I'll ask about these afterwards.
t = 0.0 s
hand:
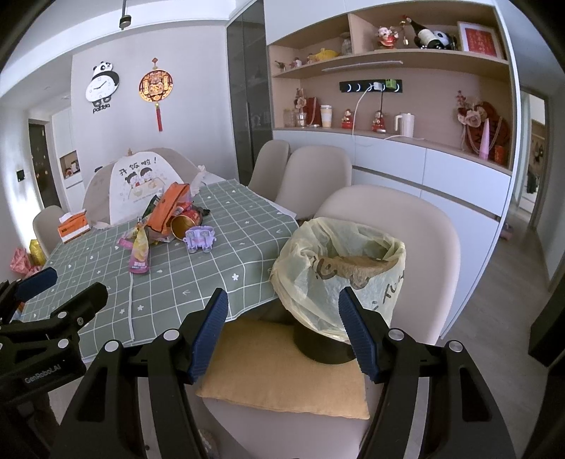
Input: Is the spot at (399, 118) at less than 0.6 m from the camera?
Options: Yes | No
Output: No
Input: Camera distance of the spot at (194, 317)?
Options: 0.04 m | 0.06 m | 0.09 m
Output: 0.09 m
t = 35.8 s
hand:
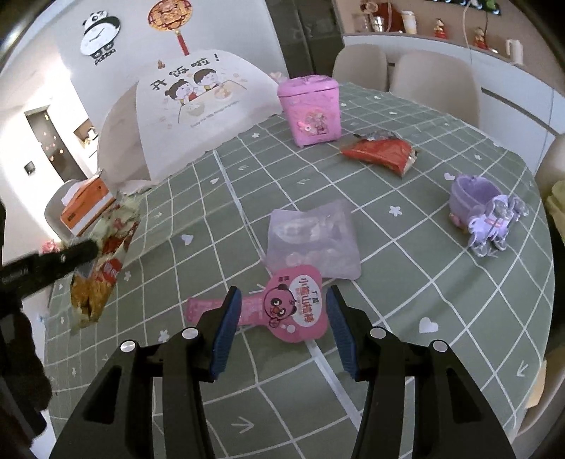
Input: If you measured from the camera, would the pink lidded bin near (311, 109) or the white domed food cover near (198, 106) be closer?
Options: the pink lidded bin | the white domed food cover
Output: the pink lidded bin
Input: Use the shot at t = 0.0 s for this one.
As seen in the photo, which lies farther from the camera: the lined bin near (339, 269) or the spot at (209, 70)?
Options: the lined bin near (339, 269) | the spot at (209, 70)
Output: the spot at (209, 70)
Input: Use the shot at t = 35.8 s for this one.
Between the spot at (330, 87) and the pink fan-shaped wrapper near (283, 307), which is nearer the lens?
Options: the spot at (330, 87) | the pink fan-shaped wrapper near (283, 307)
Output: the pink fan-shaped wrapper near (283, 307)
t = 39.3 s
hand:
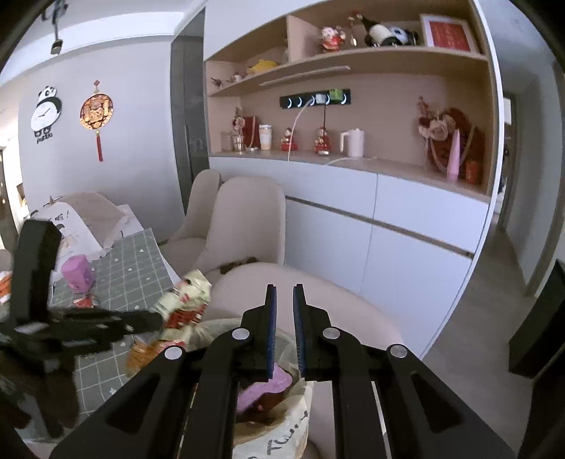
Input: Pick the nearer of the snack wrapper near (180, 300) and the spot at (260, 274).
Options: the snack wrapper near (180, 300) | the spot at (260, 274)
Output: the snack wrapper near (180, 300)
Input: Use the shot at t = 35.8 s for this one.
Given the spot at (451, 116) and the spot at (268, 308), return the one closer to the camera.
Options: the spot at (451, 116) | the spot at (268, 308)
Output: the spot at (268, 308)
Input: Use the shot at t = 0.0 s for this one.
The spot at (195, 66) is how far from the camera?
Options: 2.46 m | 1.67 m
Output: 1.67 m
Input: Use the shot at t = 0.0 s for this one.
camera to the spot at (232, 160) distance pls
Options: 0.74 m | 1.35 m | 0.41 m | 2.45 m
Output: 2.45 m
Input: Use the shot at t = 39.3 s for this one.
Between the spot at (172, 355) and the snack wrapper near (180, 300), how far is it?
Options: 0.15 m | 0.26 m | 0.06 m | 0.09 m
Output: 0.15 m
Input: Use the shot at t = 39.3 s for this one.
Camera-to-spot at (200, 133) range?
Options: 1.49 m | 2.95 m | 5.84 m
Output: 1.49 m
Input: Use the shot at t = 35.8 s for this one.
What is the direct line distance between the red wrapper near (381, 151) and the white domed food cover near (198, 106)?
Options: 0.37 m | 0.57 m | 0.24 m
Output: 0.37 m
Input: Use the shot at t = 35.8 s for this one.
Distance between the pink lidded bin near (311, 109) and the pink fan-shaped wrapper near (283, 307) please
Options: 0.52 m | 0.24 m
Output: 0.24 m
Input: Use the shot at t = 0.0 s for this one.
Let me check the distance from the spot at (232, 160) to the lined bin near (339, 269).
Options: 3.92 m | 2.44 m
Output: 2.44 m
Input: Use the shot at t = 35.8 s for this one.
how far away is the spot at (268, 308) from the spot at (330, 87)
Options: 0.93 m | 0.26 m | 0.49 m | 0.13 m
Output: 0.26 m
